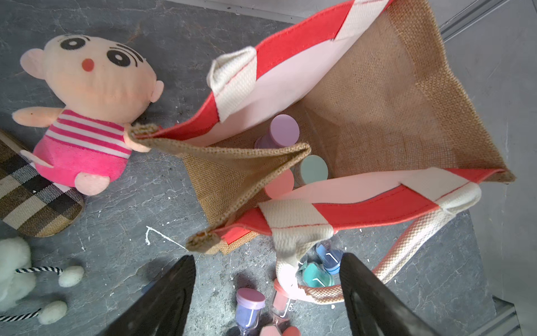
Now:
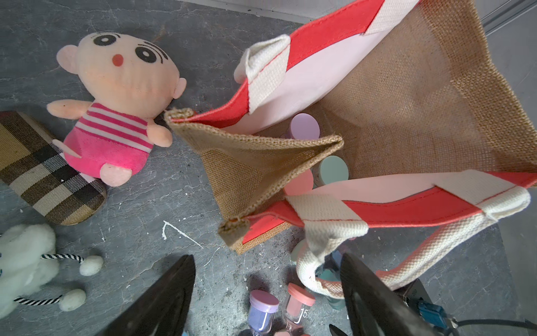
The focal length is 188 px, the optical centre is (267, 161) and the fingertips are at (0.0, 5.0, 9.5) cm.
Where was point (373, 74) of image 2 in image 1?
[348, 75]
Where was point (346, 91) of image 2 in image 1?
[324, 91]
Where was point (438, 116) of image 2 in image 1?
[407, 116]
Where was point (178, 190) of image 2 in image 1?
[160, 194]
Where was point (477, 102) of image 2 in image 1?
[439, 104]
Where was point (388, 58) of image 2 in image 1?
[361, 60]
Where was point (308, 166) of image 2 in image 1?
[279, 172]
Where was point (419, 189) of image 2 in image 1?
[387, 188]
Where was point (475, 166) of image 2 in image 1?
[439, 163]
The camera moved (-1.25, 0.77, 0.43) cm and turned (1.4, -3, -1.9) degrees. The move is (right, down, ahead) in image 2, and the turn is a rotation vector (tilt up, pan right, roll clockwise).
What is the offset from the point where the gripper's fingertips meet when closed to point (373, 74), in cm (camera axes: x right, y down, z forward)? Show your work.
Match in image 1: (348, 75)
Lens distortion: small, but non-square pixels can throw off triangulation
Depth ~ 23.2 cm
Right of the camera ~ 13.1 cm
Down from the camera ~ -10.0 cm
Offset = (right, down, depth) - fingertips = (13.1, -10.0, 23.2) - (0.0, 5.0, 9.5) = (13.1, -15.0, 13.7) cm
Would closing now pinch that exact spot? no
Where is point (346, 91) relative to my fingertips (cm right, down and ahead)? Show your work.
Match in image 1: (324, 91)
Lens distortion: small
Corrected for the turn = (324, 91) rotated by (-1.4, 3, 1.9) degrees = (337, 97)
Shift in x = 337 - 346 = -9 px, too small to triangulate
Depth ~ 28.1 cm
Right of the camera ~ 11.7 cm
Down from the camera ~ -9.7 cm
Offset = (right, down, depth) - fingertips = (11.7, -9.7, 28.1) - (0.0, 5.0, 9.5) = (11.7, -14.7, 18.6) cm
Would closing now pinch that exact spot? no
